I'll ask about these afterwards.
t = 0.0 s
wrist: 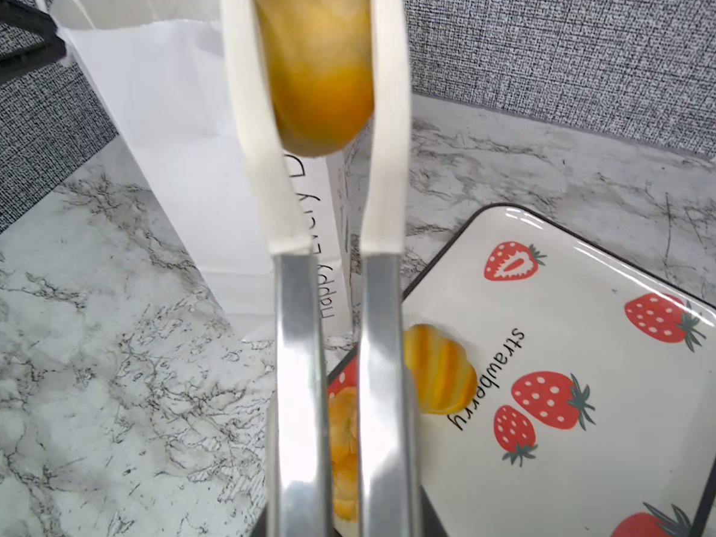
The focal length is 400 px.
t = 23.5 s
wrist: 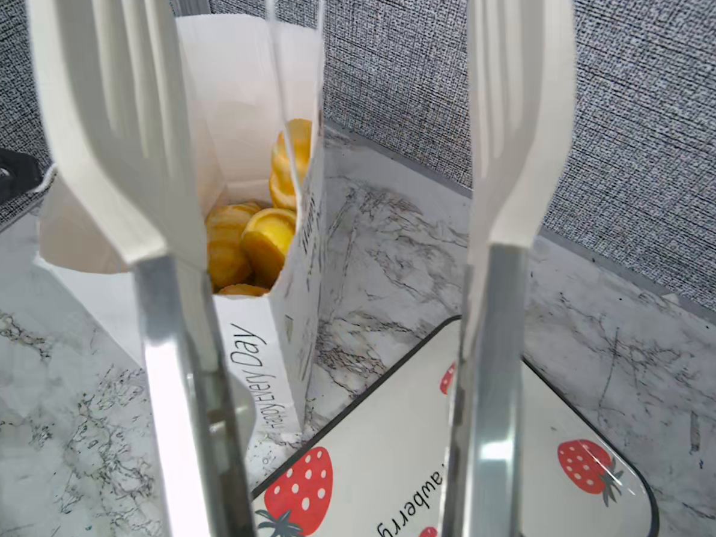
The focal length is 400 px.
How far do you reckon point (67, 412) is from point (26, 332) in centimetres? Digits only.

11.1

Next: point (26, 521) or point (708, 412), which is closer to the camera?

point (26, 521)

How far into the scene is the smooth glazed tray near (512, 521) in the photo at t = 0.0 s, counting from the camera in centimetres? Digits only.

29.5

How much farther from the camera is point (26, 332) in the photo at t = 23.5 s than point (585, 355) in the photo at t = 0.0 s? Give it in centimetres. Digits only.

8.5

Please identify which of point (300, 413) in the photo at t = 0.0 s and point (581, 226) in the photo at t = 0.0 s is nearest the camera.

point (300, 413) in the photo at t = 0.0 s

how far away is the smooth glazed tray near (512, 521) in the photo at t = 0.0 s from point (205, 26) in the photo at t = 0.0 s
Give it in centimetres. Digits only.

34.8

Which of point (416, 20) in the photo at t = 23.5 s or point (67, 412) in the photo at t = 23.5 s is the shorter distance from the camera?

point (67, 412) in the photo at t = 23.5 s

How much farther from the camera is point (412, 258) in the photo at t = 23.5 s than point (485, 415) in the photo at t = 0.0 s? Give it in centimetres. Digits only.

19.8

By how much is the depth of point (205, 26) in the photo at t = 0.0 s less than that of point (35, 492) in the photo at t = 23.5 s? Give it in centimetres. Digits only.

19.0

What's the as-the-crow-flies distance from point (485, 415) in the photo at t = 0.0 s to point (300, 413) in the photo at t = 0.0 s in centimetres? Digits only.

31.5

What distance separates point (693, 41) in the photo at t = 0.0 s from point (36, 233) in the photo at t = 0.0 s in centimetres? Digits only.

80.7

